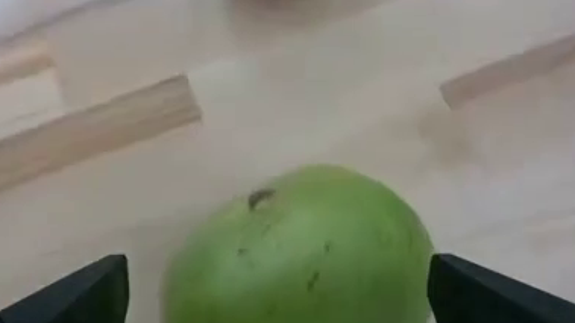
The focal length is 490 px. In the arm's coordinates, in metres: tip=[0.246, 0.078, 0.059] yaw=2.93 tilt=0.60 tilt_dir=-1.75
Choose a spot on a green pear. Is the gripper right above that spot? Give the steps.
Green pear: at (301, 302)
Where the gripper would land: (279, 275)
Offset right in the picture ~ 0.006 m
Offset up in the picture ~ -0.007 m
Picture right, in the arm's axes = (cos(yaw), sin(yaw)) = (cos(2.93), sin(2.93)) = (-0.978, 0.210)
Picture up, in the arm's axes = (-sin(yaw), cos(yaw)) = (-0.210, -0.978)
Move = offset right * picture right + offset up * picture up = 0.006 * (-0.978, 0.210) + (-0.007) * (-0.210, -0.978) = (-0.004, 0.008) m
New position = tip + move = (0.246, 0.078) + (-0.004, 0.008) = (0.242, 0.086) m
Distance to move = sqrt((-0.004)**2 + 0.008**2) = 0.009 m
Lined up (within 0.02 m)? 0.009 < 0.02, so yes
